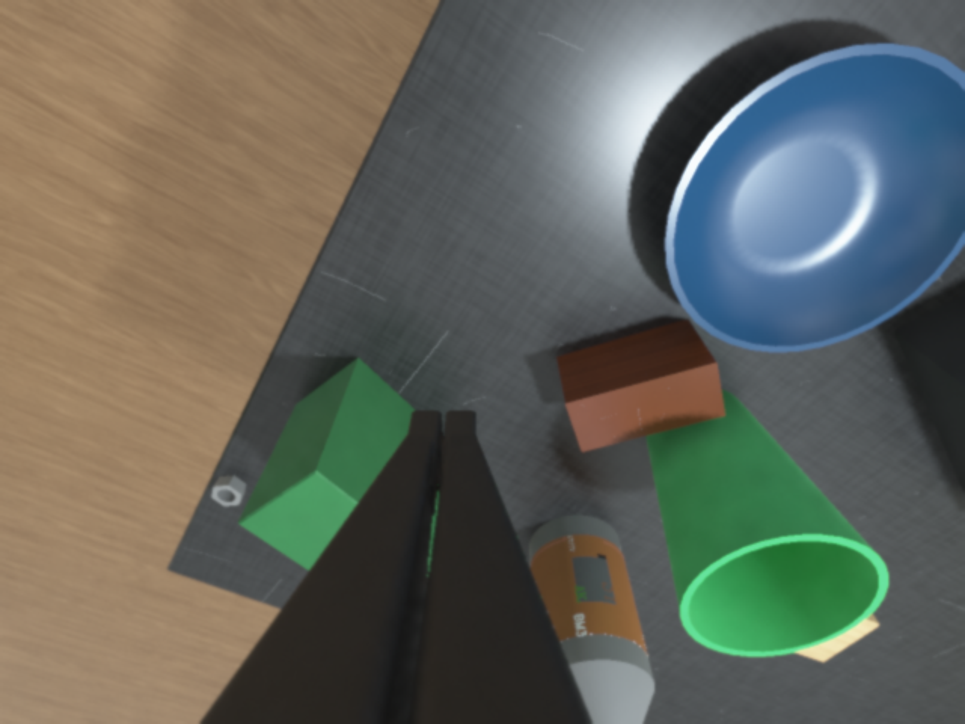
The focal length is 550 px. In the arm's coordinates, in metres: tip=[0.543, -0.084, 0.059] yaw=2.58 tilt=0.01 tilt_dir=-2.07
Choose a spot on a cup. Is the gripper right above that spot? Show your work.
Cup: pixel (744, 510)
Going straight down, the gripper lands at: (467, 218)
Offset right in the image ≈ 0.106 m
Offset up in the image ≈ -0.084 m
Image right, in the arm's axes = (cos(yaw), sin(yaw)) = (cos(2.58), sin(2.58)) = (-0.846, 0.533)
Image up, in the arm's axes = (-sin(yaw), cos(yaw)) = (-0.533, -0.846)
Move = offset right * image right + offset up * image up = 0.106 * (-0.846, 0.533) + (-0.084) * (-0.533, -0.846) = (-0.045, 0.128) m
Goal = tip + move = (0.543, -0.084) + (-0.045, 0.128) = (0.498, 0.044) m
Length of the move = sqrt((-0.045)^2 + 0.128^2) = 0.136 m
Lined up (within 0.02 m)? 0.136 >= 0.02, so no
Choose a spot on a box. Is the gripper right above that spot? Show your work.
Box: pixel (326, 462)
Going straight down, the gripper lands at: (467, 218)
Offset right in the image ≈ -0.055 m
Offset up in the image ≈ -0.074 m
Image right, in the arm's axes = (cos(yaw), sin(yaw)) = (cos(2.58), sin(2.58)) = (-0.846, 0.533)
Image up, in the arm's axes = (-sin(yaw), cos(yaw)) = (-0.533, -0.846)
Move = offset right * image right + offset up * image up = -0.055 * (-0.846, 0.533) + (-0.074) * (-0.533, -0.846) = (0.086, 0.033) m
Goal = tip + move = (0.543, -0.084) + (0.086, 0.033) = (0.629, -0.051) m
Length of the move = sqrt(0.086^2 + 0.033^2) = 0.092 m
Lined up (within 0.02 m)? 0.092 >= 0.02, so no
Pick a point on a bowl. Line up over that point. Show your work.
Bowl: pixel (824, 199)
Going straight down, the gripper lands at: (467, 218)
Offset right in the image ≈ 0.151 m
Offset up in the image ≈ 0.008 m
Image right, in the arm's axes = (cos(yaw), sin(yaw)) = (cos(2.58), sin(2.58)) = (-0.846, 0.533)
Image up, in the arm's axes = (-sin(yaw), cos(yaw)) = (-0.533, -0.846)
Move = offset right * image right + offset up * image up = 0.151 * (-0.846, 0.533) + 0.008 * (-0.533, -0.846) = (-0.132, 0.074) m
Goal = tip + move = (0.543, -0.084) + (-0.132, 0.074) = (0.411, -0.010) m
Length of the move = sqrt((-0.132)^2 + 0.074^2) = 0.151 m
Lined up to begin with (within 0.02 m)? 0.151 >= 0.02, so no
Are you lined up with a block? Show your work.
Block: pixel (640, 385)
Going straight down, the gripper lands at: (467, 218)
Offset right in the image ≈ 0.076 m
Offset up in the image ≈ -0.062 m
Image right, in the arm's axes = (cos(yaw), sin(yaw)) = (cos(2.58), sin(2.58)) = (-0.846, 0.533)
Image up, in the arm's axes = (-sin(yaw), cos(yaw)) = (-0.533, -0.846)
Move = offset right * image right + offset up * image up = 0.076 * (-0.846, 0.533) + (-0.062) * (-0.533, -0.846) = (-0.031, 0.093) m
Goal = tip + move = (0.543, -0.084) + (-0.031, 0.093) = (0.512, 0.009) m
Length of the move = sqrt((-0.031)^2 + 0.093^2) = 0.098 m
Lined up (within 0.02 m)? 0.098 >= 0.02, so no
